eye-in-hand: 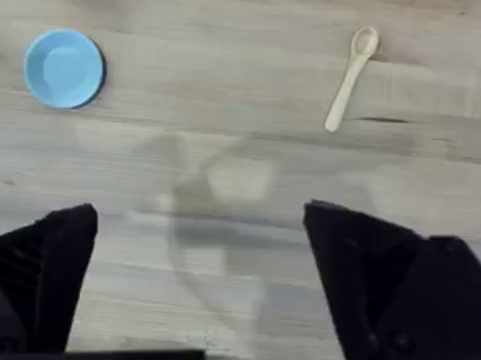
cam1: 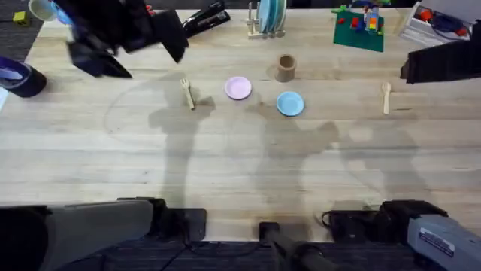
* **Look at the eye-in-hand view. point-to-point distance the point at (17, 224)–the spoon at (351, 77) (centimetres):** 37.3
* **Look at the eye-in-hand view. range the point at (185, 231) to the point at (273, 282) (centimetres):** 10.5
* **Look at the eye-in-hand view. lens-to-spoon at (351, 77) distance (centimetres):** 47.3
